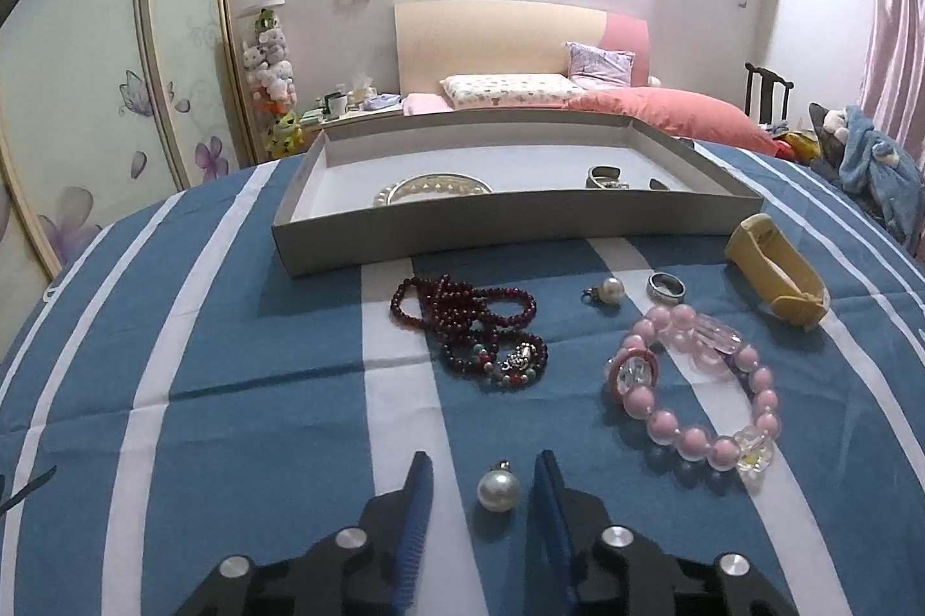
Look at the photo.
How wide is the round silver ball @ (498, 492) where the fingers would close on it?
Looks like 0.5 inches.
From this vantage point, how far off is the round silver ball @ (498, 492)?
4.5 inches.
How far off is the blue-and-white striped cloth @ (212, 407) from the tray @ (534, 158)?
roughly 12.2 inches
